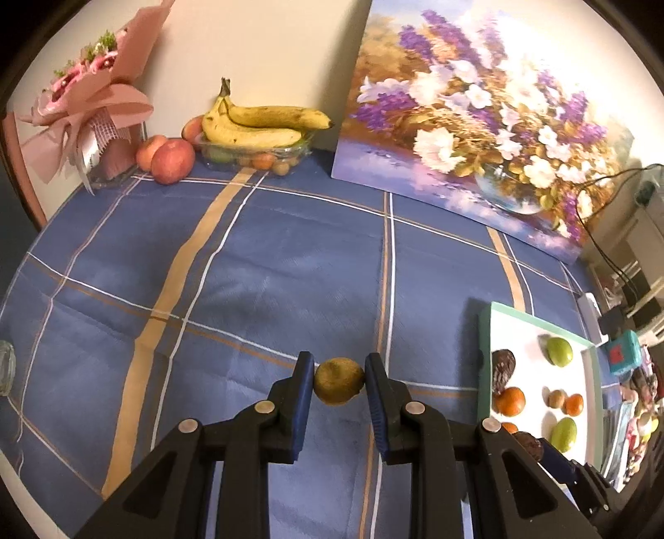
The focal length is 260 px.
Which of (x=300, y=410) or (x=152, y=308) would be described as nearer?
(x=300, y=410)

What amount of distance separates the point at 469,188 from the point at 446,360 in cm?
28.9

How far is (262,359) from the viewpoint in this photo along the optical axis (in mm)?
215

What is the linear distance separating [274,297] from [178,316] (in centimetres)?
10.2

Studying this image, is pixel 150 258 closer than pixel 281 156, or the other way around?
pixel 150 258

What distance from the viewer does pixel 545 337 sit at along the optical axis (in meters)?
0.281

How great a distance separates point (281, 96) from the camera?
13.34 inches

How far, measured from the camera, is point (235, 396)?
0.192 metres

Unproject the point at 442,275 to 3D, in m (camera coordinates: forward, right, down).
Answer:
(0.304, 0.136, -0.020)

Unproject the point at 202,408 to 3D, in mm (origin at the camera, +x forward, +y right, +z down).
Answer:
(180, -114, 100)

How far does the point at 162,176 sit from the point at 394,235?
1.188ft

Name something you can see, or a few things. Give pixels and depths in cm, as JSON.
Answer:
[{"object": "small brownish-green round fruit", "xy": [338, 380], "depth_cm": 10.9}, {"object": "blue checked table", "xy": [269, 270], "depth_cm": 26.5}]

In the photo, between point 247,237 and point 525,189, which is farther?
point 525,189

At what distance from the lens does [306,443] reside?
0.183 m

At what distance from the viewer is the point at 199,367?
19.8 centimetres

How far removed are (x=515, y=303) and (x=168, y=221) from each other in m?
0.495

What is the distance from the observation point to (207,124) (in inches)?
11.75

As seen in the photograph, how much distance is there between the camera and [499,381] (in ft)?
0.704
